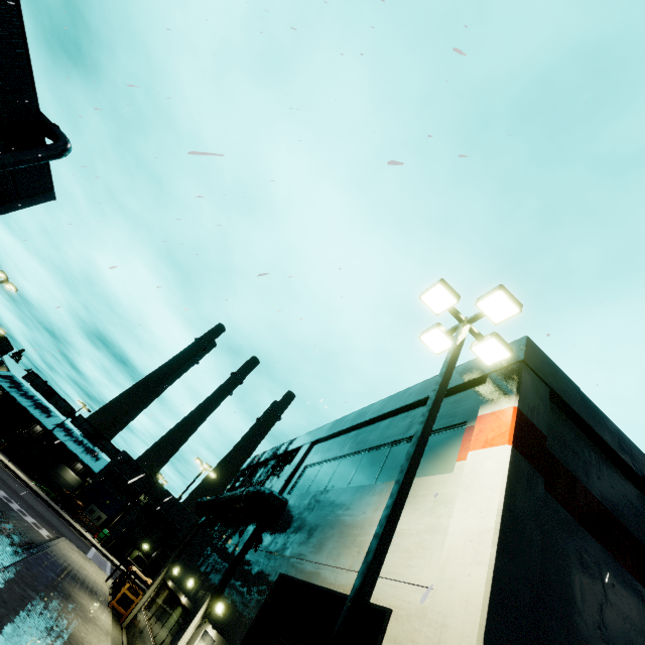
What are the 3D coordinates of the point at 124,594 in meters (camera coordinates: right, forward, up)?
(-12.03, 19.59, -16.50)

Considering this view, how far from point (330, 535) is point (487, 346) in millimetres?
6568

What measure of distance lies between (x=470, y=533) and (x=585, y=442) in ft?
15.4

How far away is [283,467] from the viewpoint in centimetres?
1703

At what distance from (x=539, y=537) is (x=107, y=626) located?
19438 millimetres

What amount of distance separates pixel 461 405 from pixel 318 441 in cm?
861

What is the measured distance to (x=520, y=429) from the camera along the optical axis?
6449mm

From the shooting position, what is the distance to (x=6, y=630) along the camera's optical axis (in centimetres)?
805

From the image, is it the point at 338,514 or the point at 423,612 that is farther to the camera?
the point at 338,514

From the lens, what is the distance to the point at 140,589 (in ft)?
73.2

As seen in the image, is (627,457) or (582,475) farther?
(627,457)

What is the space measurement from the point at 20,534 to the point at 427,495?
77.5 ft

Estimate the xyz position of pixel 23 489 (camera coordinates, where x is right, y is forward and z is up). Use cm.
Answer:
(-3162, 3412, -1765)

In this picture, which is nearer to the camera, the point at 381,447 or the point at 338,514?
the point at 338,514

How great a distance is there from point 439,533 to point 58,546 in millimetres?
27191

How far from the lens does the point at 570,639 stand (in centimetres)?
499

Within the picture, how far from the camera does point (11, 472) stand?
37562mm

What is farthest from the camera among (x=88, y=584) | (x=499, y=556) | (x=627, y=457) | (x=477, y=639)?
(x=88, y=584)

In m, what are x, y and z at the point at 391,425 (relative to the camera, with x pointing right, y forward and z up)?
(2.36, 11.03, -3.53)

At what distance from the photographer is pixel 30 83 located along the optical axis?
19.4m

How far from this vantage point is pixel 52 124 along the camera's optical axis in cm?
2245

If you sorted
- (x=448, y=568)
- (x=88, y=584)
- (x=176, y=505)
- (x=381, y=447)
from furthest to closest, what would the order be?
1. (x=176, y=505)
2. (x=88, y=584)
3. (x=381, y=447)
4. (x=448, y=568)

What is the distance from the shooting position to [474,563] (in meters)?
4.86
